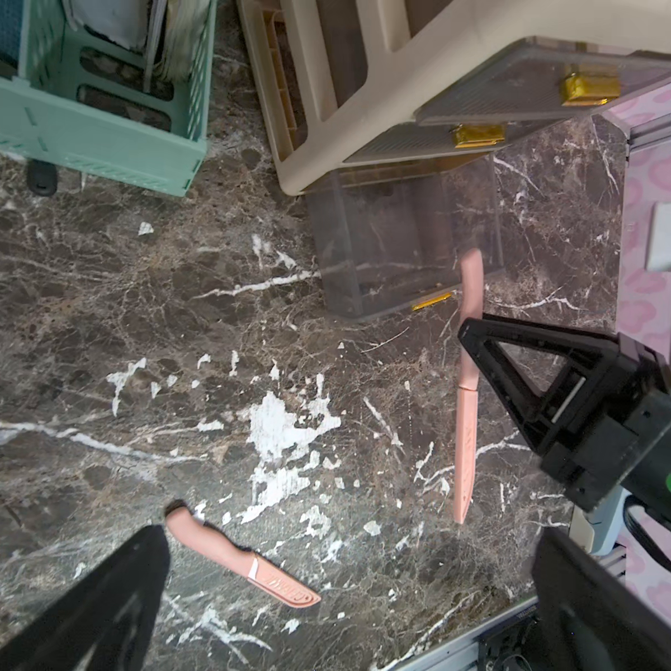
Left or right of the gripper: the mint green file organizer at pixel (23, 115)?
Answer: left
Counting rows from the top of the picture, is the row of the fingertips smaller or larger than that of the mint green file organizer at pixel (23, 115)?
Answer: larger
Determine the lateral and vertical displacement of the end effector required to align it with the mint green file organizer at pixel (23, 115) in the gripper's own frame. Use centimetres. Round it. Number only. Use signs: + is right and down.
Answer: (-17, -10)
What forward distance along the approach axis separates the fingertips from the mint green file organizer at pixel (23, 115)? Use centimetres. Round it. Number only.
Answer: 16
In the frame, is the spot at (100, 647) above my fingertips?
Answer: no
